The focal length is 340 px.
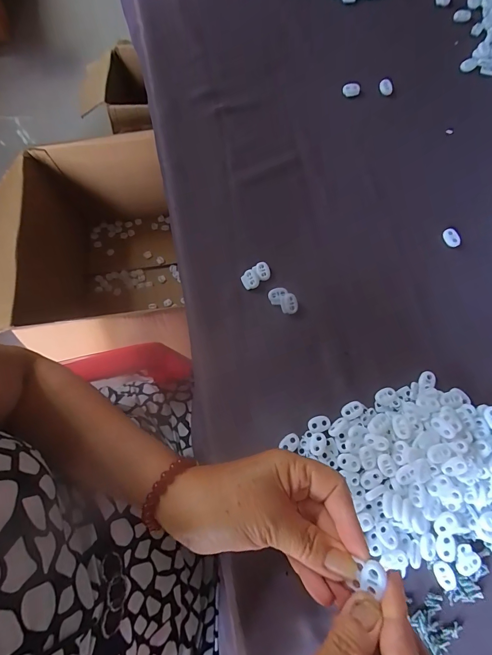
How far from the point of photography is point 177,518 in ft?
0.735

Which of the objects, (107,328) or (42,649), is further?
(107,328)

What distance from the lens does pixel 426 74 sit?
46.2 centimetres

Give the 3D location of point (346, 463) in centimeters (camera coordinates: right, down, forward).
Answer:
(9.8, 13.3, 32.6)

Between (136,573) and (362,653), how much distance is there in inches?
8.04

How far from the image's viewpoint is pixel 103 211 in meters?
0.988

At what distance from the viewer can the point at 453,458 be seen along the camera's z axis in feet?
1.008

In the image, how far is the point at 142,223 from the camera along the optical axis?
1.004 m

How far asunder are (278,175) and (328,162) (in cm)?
7.0

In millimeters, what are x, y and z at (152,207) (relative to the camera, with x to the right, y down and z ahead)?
(-278, -360, 1000)

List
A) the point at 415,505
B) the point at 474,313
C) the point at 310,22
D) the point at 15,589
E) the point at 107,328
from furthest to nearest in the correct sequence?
the point at 107,328, the point at 310,22, the point at 474,313, the point at 415,505, the point at 15,589

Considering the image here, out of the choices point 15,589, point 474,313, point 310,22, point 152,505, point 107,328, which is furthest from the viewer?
point 107,328

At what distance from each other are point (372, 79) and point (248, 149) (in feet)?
0.678

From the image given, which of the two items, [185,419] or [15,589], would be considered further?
[185,419]

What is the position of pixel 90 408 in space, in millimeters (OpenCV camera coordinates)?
(-131, 68, 281)

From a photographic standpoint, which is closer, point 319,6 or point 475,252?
point 475,252

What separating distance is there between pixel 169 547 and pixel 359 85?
0.607m

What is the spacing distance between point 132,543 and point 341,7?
751mm

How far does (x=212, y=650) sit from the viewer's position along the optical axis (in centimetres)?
35.1

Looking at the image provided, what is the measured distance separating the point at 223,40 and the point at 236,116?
12.6cm

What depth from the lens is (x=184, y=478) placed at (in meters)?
0.235

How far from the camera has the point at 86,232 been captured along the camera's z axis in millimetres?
955

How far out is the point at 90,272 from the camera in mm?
959
